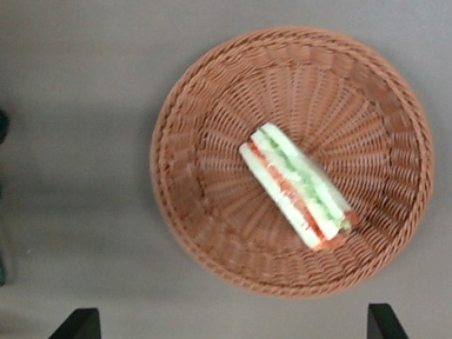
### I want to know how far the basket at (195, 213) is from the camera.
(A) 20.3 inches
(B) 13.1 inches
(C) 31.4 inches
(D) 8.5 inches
A

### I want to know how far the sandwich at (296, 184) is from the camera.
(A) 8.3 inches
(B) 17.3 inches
B

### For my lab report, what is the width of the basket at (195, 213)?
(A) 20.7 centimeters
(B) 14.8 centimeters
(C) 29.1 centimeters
C

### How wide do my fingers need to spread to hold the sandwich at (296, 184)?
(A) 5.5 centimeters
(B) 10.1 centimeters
A

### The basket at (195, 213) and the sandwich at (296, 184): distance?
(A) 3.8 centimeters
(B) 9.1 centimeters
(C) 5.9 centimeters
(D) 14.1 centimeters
D

